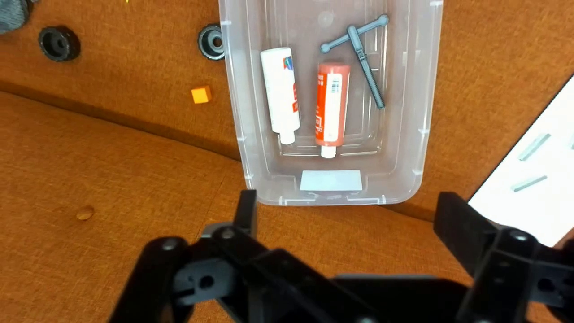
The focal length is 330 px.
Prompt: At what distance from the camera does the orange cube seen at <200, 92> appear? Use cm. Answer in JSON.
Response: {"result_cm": 61}

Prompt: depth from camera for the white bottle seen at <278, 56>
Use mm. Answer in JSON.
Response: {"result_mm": 546}

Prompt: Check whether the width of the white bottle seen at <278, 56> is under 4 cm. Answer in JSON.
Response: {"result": false}

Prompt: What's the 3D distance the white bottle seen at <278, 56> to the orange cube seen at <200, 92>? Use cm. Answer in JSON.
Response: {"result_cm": 16}

